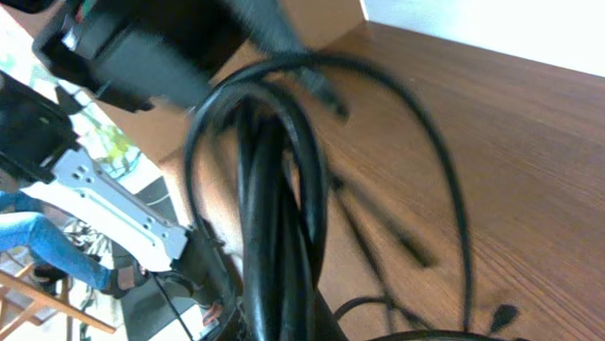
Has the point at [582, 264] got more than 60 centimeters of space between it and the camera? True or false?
false
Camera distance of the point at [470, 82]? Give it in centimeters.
73 centimeters
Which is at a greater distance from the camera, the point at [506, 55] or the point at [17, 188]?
the point at [506, 55]
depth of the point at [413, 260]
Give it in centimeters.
52 centimeters
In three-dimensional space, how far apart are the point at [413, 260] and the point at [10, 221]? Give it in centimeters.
156 centimeters
